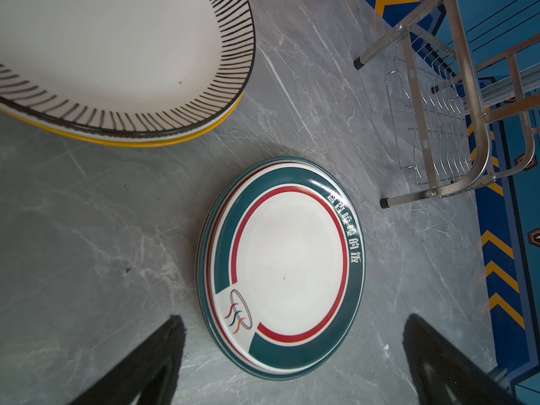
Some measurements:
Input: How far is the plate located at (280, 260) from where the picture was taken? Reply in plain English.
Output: Somewhere near 22.2 cm.
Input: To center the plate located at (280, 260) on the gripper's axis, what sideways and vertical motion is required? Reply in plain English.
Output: Move 1.6 cm left and 6.3 cm down.
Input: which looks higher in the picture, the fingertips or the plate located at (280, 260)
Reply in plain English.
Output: In the picture, the plate located at (280, 260) appears higher than the fingertips.
